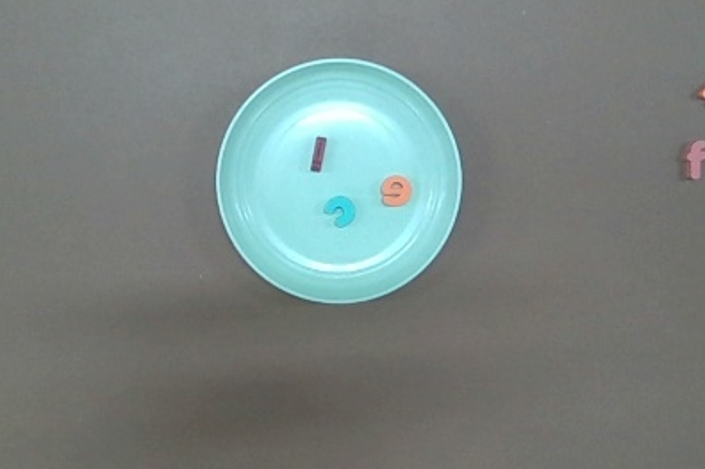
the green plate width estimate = 19.8 centimeters
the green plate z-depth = 57.8 centimeters
